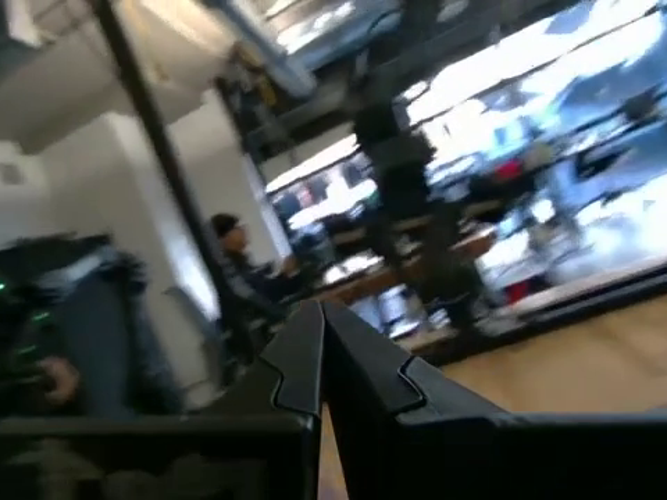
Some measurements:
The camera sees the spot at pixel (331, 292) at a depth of 176.9 centimetres.
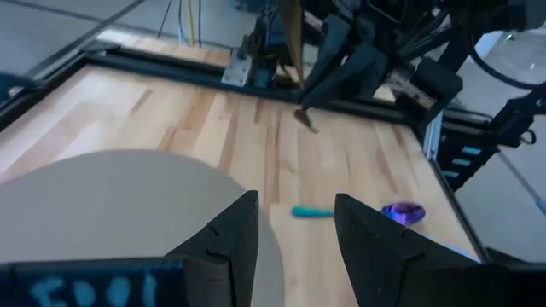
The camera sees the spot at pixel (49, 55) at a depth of 200.9 centimetres.
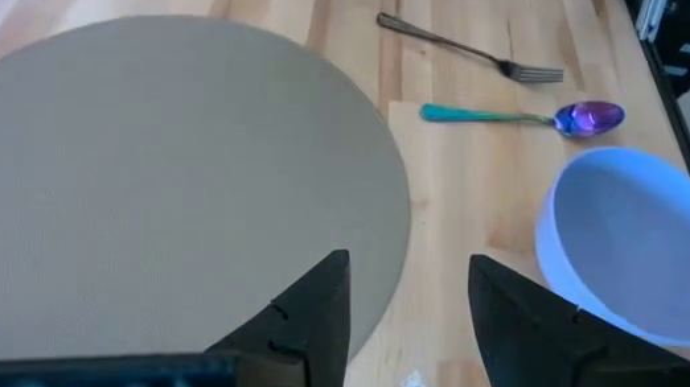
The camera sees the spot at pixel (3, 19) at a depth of 39.9 centimetres.
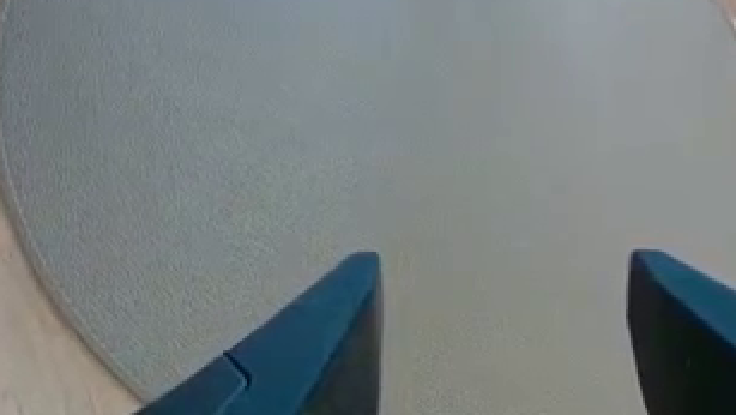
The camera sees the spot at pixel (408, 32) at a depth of 36.3 centimetres.
